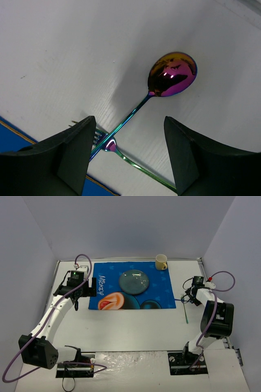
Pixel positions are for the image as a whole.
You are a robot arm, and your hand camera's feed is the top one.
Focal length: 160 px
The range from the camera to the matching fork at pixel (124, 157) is 20cm.
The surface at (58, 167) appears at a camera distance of 7cm.
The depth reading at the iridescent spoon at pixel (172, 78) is 15cm.
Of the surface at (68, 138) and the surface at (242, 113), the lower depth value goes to the surface at (68, 138).
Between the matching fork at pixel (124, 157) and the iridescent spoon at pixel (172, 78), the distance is 11cm.
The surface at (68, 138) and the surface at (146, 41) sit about 12cm from each other.
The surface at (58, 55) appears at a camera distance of 19cm.
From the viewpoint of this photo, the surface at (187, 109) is 18cm away.
